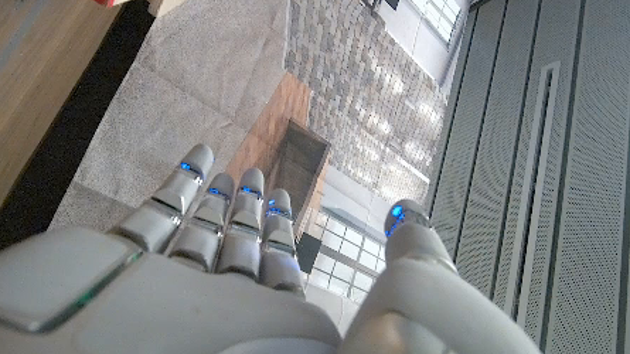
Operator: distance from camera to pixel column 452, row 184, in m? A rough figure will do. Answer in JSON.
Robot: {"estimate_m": 1.77}
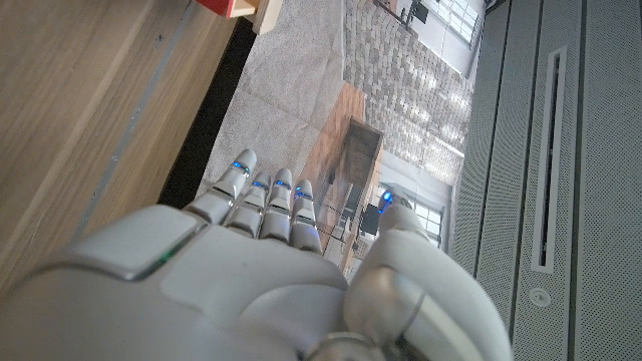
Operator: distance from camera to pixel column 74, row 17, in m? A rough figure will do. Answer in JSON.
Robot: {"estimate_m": 0.16}
